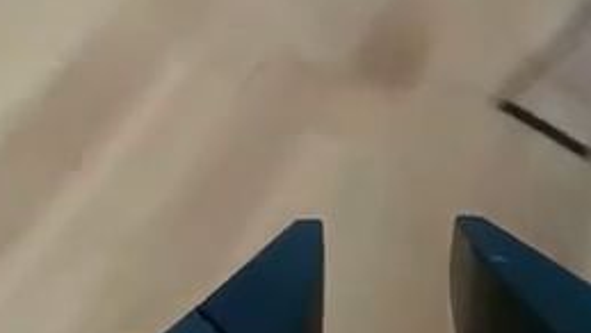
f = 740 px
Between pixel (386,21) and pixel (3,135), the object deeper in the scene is pixel (386,21).
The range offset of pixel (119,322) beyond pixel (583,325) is 31.0 cm.
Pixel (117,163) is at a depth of 42.0 cm.
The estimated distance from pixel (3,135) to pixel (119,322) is 12.1 cm.
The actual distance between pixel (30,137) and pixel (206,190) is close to 10.1 cm.
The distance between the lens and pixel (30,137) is 41.0 cm.
